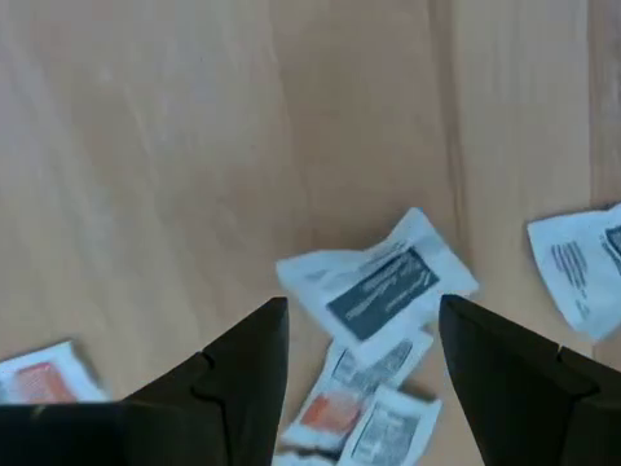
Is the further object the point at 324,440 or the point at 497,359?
the point at 324,440

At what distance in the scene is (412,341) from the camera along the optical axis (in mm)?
147

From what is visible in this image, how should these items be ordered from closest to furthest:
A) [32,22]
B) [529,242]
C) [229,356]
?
[229,356], [32,22], [529,242]

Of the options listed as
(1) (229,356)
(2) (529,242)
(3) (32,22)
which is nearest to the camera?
(1) (229,356)

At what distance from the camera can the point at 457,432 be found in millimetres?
160

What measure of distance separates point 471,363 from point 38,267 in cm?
13.4

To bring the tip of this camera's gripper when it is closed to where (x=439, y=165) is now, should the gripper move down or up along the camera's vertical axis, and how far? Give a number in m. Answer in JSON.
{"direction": "up", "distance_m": 0.041}

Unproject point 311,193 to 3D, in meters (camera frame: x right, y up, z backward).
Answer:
(0.000, 0.012, -0.132)

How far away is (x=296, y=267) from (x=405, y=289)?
38 mm

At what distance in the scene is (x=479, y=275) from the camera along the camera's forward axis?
142 millimetres

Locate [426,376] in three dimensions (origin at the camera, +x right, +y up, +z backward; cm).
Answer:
(4.3, -5.3, -15.2)

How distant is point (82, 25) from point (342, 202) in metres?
0.09

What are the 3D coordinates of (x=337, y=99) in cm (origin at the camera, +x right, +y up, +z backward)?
(0.8, 4.0, -12.4)

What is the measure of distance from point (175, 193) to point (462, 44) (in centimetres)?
9.7

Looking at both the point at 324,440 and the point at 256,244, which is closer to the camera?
the point at 256,244

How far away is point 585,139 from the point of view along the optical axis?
129mm

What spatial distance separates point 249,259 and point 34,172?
0.229ft

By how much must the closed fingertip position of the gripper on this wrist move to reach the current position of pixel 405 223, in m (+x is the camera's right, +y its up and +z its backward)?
(0.017, 0.023, -0.025)

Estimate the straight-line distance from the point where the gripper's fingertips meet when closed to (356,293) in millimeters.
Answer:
30

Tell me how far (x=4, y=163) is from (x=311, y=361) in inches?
4.58

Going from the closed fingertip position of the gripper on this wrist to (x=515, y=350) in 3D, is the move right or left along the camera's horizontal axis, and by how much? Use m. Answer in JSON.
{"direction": "right", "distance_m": 0.022}

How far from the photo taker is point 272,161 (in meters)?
0.13

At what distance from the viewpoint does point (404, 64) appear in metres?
0.12

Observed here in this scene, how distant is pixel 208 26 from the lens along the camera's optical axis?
118 millimetres

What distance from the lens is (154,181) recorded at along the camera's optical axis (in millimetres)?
130

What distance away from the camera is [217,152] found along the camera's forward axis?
0.13 metres

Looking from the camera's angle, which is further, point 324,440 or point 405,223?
point 324,440
